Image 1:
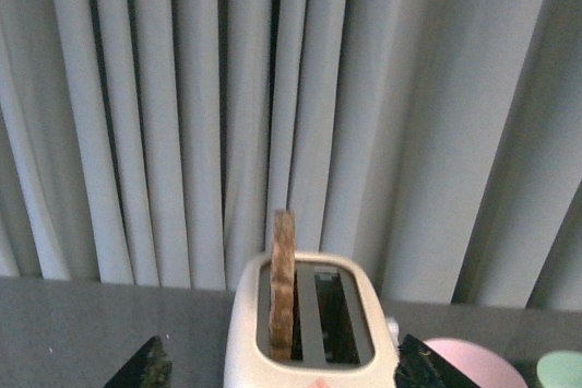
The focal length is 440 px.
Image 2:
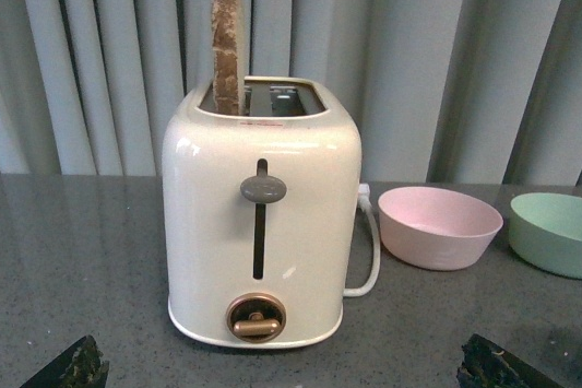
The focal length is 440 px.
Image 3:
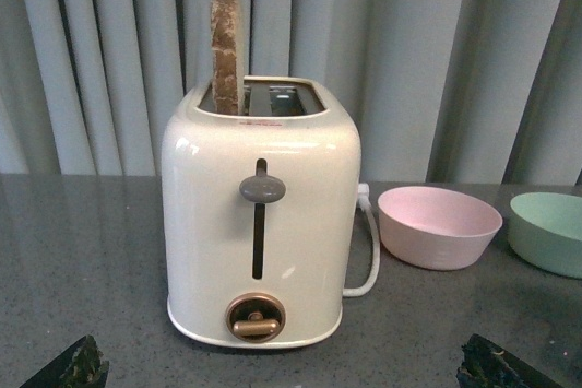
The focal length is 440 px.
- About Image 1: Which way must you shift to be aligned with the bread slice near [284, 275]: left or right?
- right
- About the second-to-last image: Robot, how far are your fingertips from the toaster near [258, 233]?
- around 0.156 meters
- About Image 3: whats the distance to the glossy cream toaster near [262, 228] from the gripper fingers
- around 0.154 meters
